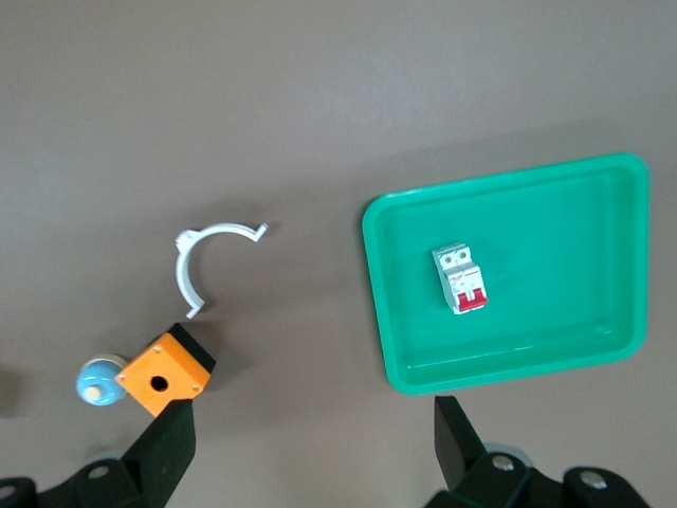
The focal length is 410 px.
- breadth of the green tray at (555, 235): 336 mm
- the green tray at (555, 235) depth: 505 mm
